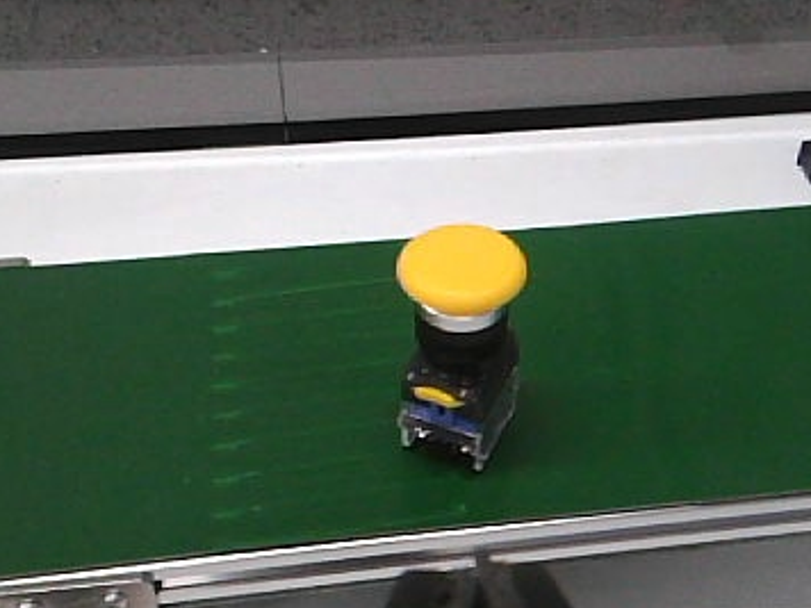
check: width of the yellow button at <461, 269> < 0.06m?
Yes

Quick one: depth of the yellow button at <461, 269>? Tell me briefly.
Somewhere near 0.325m.

